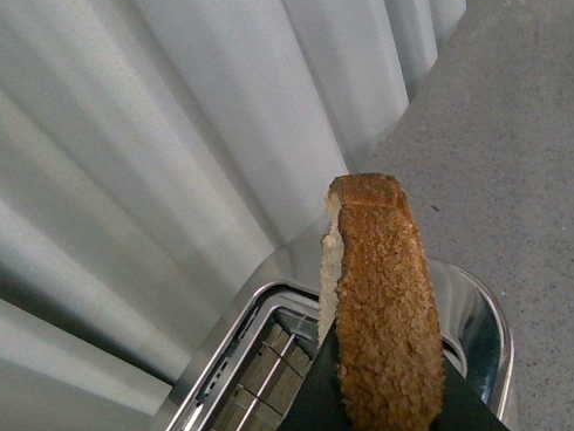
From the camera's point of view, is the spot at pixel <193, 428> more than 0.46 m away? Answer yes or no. no
